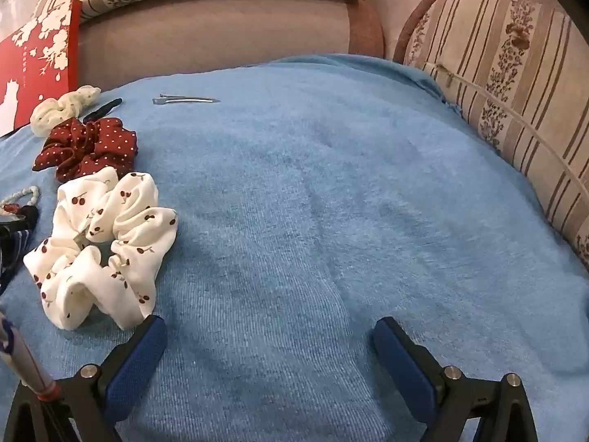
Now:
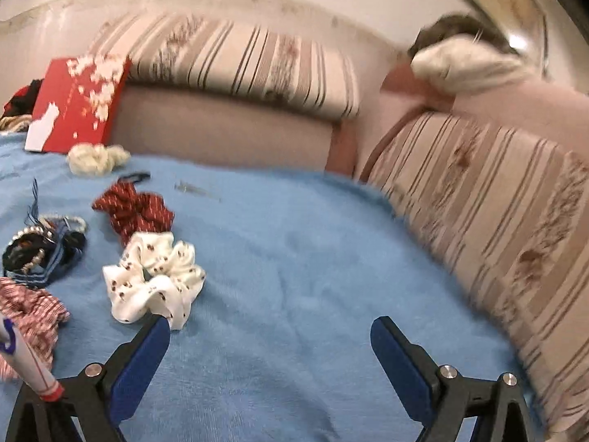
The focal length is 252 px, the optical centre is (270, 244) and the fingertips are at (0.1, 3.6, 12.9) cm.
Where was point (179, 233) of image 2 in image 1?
[150, 157]
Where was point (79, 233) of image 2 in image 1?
[30, 206]
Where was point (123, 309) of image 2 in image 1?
[53, 314]
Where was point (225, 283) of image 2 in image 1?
[218, 218]
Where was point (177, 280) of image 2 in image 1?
[124, 242]
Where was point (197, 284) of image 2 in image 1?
[161, 239]
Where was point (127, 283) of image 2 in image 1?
[49, 274]
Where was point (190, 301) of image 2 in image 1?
[151, 271]
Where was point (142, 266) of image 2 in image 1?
[76, 233]
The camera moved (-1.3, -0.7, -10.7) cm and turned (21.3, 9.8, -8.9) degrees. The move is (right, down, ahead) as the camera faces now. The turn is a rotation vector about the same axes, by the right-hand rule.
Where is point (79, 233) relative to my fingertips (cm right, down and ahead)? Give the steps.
Same point in image 1: (30, 206)
Lens distortion: too large to triangulate
Estimated depth ~ 21.7 cm
Right of the camera ~ -21.0 cm
Down from the camera ~ -1.2 cm
Offset = (right, down, depth) - fingertips = (-21.0, -1.2, 21.7) - (0.1, 3.6, 12.9) = (-21.1, -4.8, 8.8) cm
Is that point where the fingertips would close? no
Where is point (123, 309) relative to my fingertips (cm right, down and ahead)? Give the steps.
Same point in image 1: (53, 314)
Lens distortion: too large to triangulate
Estimated depth ~ 15.9 cm
Right of the camera ~ -10.9 cm
Down from the camera ~ 4.8 cm
Offset = (right, down, depth) - fingertips = (-10.9, 4.8, 15.9) - (0.1, 3.6, 12.9) = (-11.0, 1.2, 3.0) cm
Is that point where the fingertips would close? no
